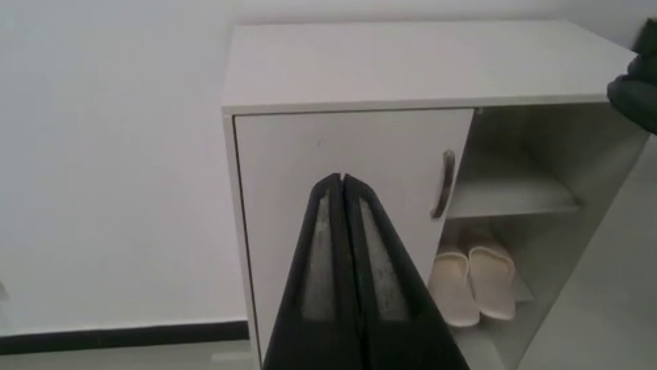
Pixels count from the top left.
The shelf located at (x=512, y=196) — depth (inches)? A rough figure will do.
Somewhere near 22 in.
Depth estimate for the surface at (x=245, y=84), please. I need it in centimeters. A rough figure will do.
Depth: 37 cm.
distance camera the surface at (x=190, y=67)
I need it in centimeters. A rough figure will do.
Close to 55 cm.
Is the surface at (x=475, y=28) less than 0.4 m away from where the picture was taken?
nope
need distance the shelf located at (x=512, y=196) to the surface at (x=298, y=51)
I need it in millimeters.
It comes to 320 mm.
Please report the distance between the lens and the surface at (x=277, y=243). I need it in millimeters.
It's roughly 422 mm from the lens.
